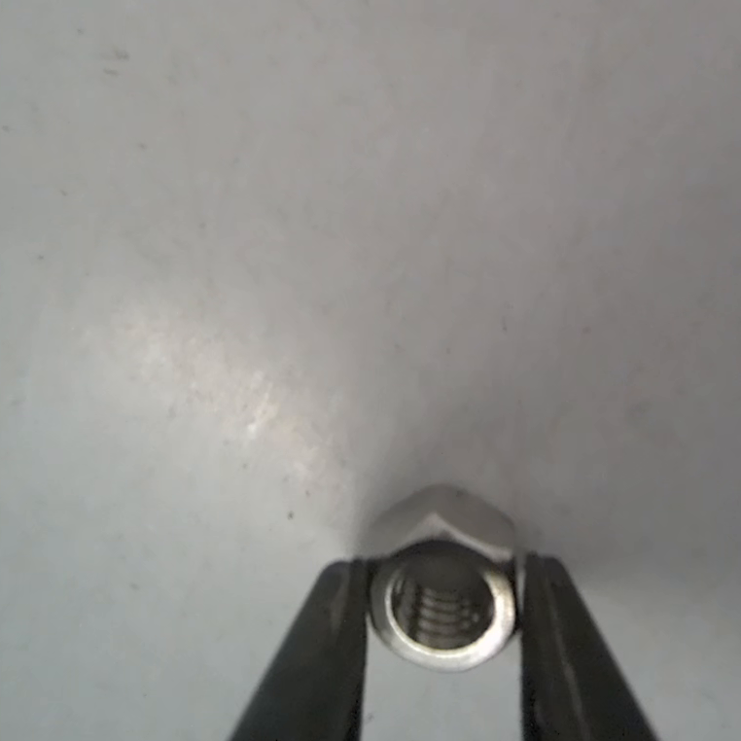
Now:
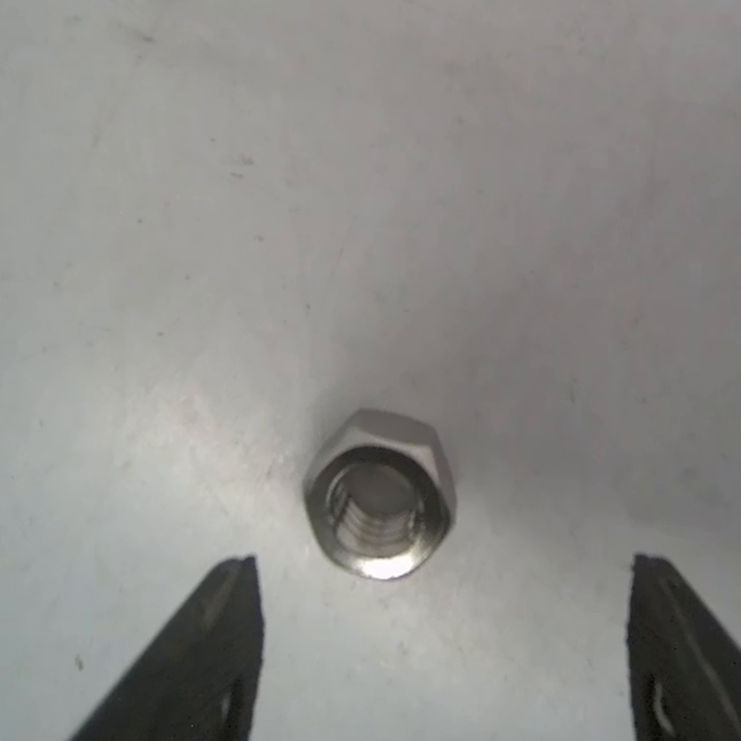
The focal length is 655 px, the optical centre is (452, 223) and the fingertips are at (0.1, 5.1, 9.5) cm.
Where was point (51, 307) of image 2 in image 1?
out of view
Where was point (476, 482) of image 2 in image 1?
[399, 421]
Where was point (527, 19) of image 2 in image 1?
out of view
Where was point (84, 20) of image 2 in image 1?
out of view
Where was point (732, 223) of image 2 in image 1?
[691, 120]
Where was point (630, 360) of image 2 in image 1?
[571, 283]
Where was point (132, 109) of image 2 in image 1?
out of view
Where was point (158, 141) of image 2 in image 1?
[19, 33]
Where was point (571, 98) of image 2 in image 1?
out of view
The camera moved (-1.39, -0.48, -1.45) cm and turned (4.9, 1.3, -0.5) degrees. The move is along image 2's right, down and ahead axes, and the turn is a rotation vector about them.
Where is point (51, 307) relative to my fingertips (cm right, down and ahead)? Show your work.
Match in image 1: out of view, so can't triangulate
Depth by eye: about 10.6 cm
Right of the camera = (x - centre x) * depth / focal length = (51 - 452) * 10.6 / 655 = -6.5 cm
Down from the camera = (y - centre y) * depth / focal length = (307 - 223) * 10.6 / 655 = 1.4 cm
Offset = (right, down, depth) - fingertips = (-6.5, 1.4, 10.6) - (0.1, 5.1, 9.5) = (-6.6, -3.7, 1.1) cm
Would the fingertips close on that exact spot? no
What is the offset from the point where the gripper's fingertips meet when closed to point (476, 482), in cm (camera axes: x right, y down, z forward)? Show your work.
Match in image 1: (399, 421)
Lens distortion: small
Without the rotation = (399, 421) rotated by (-4.9, -1.3, 0.5) degrees = (380, 484)
Shift in x = 380 - 476 = -96 px
Pixels from centre = 380 - 452 = -72 px
Depth = (focal length * move right - pixels from centre * move ahead) / shift = (655 * (-1.39) - (-72) * (-1.45)) / (-96) = (-910.45 - 104.4) / (-96) = -1014.85 / (-96) = 10.6 cm
Right of the camera: about 0.4 cm
Down from the camera: about 3.9 cm
Offset = (right, down, depth) - fingertips = (0.4, 3.9, 10.6) - (0.1, 5.1, 9.5) = (0.3, -1.2, 1.1) cm
Would the fingertips close on that exact spot? maybe
